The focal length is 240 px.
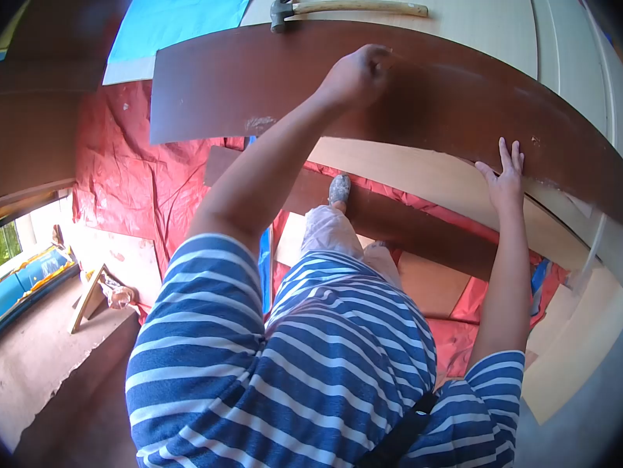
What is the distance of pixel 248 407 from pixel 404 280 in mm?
1402

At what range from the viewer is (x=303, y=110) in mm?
286

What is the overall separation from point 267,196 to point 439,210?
1.179m

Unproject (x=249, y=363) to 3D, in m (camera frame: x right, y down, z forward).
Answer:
(-0.045, 0.095, 0.152)

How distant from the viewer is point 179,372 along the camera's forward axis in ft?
0.399

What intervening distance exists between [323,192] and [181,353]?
1.174 meters

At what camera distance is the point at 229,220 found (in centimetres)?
27.0

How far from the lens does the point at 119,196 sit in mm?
1468

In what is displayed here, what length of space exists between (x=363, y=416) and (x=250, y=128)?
473 mm

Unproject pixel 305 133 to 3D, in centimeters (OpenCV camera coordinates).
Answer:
(-0.8, -13.0, 29.0)

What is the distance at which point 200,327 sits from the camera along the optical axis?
15.9 cm

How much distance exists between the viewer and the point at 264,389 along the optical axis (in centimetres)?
14.1

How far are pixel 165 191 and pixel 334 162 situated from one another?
1.146 m

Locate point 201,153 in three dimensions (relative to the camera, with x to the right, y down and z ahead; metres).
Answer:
(-0.662, -0.486, 1.278)

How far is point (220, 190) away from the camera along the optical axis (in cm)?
25.9

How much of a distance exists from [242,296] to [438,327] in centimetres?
160.8

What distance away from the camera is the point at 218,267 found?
215mm

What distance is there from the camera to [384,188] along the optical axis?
1.226m
